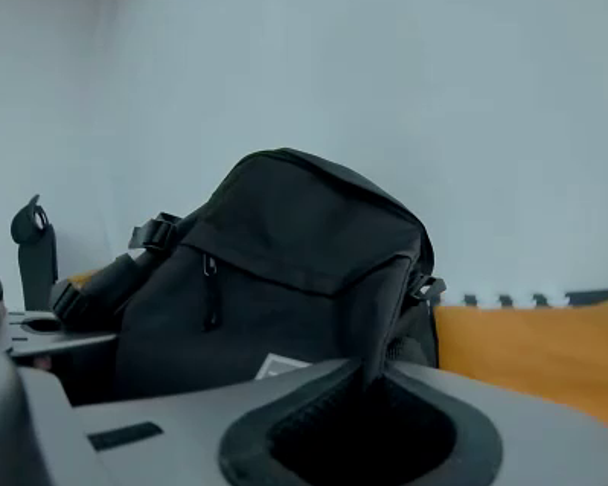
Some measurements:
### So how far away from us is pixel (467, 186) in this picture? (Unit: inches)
The camera is 12.2 in from pixel (467, 186).

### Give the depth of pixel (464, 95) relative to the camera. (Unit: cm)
Somewhere near 27.3 cm.

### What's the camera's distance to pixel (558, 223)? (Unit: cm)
22.9 cm, roughly.

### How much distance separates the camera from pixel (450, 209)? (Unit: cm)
Approximately 33.5 cm.

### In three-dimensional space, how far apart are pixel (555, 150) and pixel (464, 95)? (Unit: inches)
I get 7.0 in.

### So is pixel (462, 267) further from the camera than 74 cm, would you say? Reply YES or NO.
NO.

